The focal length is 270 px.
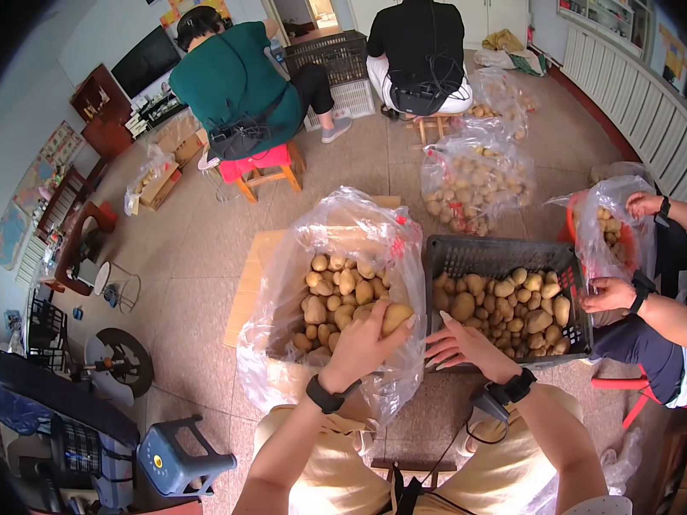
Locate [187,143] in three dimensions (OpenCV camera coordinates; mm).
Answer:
(-1231, -909, 1685)

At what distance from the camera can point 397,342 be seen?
33.7 cm

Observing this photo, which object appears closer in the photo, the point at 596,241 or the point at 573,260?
the point at 596,241

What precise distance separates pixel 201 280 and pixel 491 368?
1255 mm

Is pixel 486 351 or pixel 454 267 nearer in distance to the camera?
pixel 486 351

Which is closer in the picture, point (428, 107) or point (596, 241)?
point (596, 241)

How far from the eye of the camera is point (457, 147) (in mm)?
1036

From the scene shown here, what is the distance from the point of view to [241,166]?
1093mm

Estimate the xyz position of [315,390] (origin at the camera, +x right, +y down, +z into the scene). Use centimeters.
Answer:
(-3.6, 16.9, 30.6)

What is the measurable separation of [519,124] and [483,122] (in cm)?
26.8

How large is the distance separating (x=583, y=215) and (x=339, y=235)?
74.5 cm

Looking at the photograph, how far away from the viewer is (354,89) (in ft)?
4.38

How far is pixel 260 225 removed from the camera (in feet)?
4.04

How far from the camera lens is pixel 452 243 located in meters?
0.68

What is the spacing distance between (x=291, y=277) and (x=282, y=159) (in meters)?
0.60

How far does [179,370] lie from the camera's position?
94.5 centimetres

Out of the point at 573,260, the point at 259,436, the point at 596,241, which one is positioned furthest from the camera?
the point at 573,260

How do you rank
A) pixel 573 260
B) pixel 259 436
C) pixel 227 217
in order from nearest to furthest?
pixel 259 436, pixel 573 260, pixel 227 217

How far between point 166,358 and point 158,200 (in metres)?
1.19

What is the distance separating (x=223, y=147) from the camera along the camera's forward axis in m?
0.89

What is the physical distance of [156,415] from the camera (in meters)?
0.83

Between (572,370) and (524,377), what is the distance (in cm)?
73.0

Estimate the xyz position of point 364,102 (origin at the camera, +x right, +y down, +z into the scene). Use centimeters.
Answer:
(11.9, -95.6, 142.5)
